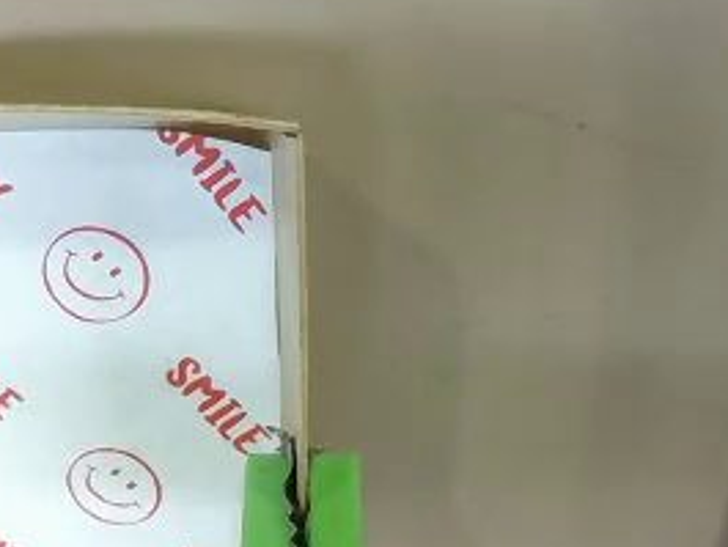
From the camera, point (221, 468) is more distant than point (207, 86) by 2.6 centimetres.
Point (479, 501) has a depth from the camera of 17.6 centimetres.
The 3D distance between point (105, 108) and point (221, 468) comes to 6.6 centimetres.
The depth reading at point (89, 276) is 15.2 centimetres.
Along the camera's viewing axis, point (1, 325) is 15.5 centimetres out.
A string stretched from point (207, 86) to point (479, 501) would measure 8.8 centimetres.
